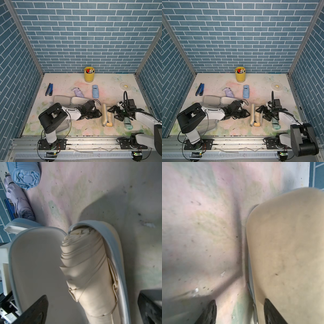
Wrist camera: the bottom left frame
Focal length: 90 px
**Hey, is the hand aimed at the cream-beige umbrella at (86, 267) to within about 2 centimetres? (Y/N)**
N

